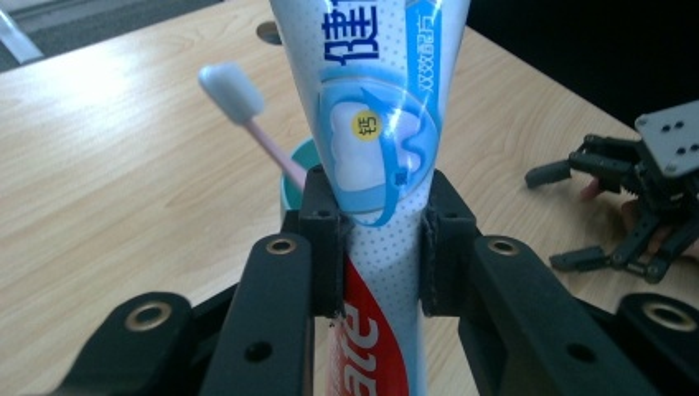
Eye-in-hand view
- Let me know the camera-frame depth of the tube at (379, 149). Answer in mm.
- Looks like 77 mm.
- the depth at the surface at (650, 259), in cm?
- I'd say 28.2 cm.
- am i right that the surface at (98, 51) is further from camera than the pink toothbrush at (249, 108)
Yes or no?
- Yes
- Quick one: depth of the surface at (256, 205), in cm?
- Approximately 29.7 cm.
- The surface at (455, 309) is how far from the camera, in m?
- 0.085 m.
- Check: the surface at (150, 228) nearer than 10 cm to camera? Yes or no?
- No
